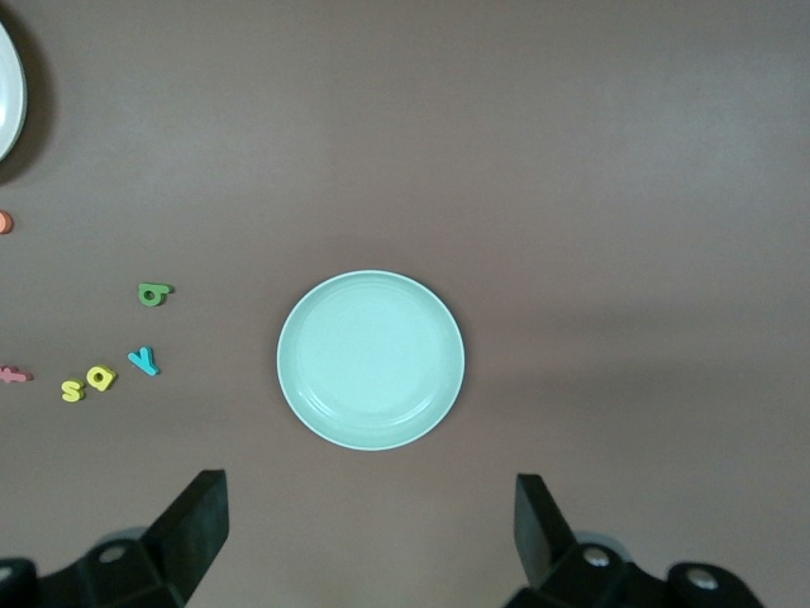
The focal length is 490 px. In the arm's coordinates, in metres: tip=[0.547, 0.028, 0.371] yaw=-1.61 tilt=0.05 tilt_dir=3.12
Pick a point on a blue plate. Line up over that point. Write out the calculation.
Blue plate: at (370, 345)
Going straight down, the gripper lands at: (394, 306)
Gap right in the picture ≈ -0.027 m
Gap up in the picture ≈ -0.043 m
Picture right, in the arm's axes = (cos(yaw), sin(yaw)) = (cos(-1.61), sin(-1.61)) = (-0.039, -0.999)
Picture up, in the arm's axes = (-sin(yaw), cos(yaw)) = (0.999, -0.039)
Move = gap right × picture right + gap up × picture up = -0.027 × (-0.039, -0.999) + (-0.043) × (0.999, -0.039) = (-0.042, 0.029) m
New position = tip + move = (0.547, 0.028) + (-0.042, 0.029) = (0.505, 0.057) m
Length of the move = √((-0.042)² + 0.029²) = 0.051 m
Already lined up (within 0.02 m)? 0.051 ≥ 0.02, so no
